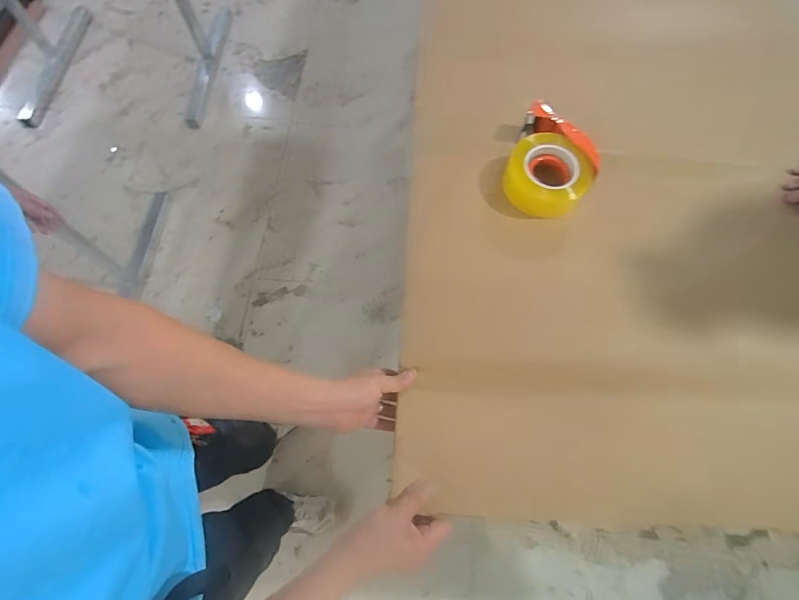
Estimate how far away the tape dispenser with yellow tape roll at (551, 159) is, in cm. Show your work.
Edges: (576, 127), (515, 209)
Actual size ≈ 16.8 cm
Apparent size = √((576 − 515)² + (209 − 127)²) = 102 px
Focal length ≈ 420 px
Depth = focal length × actual size ÷ apparent size = 420 × 16.8 ÷ 102 = 69.2 cm
